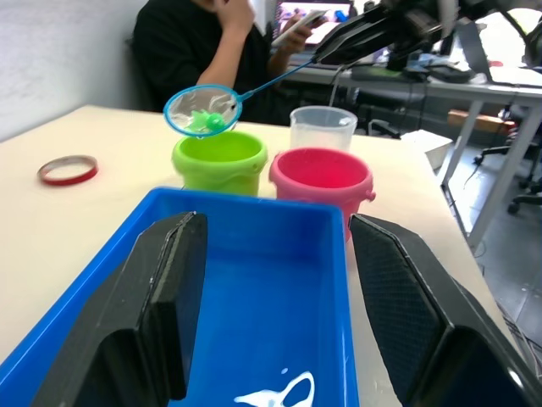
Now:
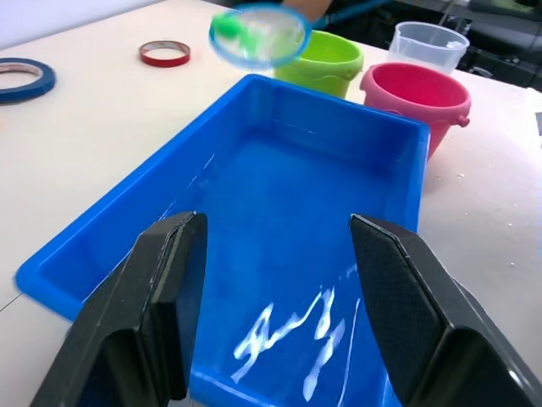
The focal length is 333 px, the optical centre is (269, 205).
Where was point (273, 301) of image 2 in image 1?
out of view
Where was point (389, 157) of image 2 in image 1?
[312, 243]
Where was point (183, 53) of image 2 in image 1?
[89, 167]
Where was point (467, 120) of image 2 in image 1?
[374, 194]
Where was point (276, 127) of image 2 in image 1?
hidden
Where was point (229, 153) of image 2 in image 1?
hidden
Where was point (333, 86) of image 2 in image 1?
[243, 183]
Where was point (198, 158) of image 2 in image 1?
hidden
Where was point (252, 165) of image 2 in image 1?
hidden
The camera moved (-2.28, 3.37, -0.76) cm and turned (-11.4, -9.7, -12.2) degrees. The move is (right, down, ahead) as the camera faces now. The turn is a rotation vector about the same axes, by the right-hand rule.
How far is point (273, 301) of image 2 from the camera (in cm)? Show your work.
Same point in image 1: out of view, so can't triangulate
Depth ≈ 20.6 cm
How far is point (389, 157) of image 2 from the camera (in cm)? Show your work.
Same point in image 1: (312, 243)
Lens distortion: small
With the camera's turn undone = (312, 243) rotated by (11.4, 9.7, 12.2) degrees = (368, 192)
Disparity in y = 192 - 157 = 35 px
Pixels from centre = 192 - 205 = -13 px
Depth = (focal length × move down - pixels from centre × move ahead) / disparity = (333 × 3.37 - (-13) × (-0.76)) / 35 = (1122.21 - 9.88) / 35 = 1112.33 / 35 = 31.8 cm
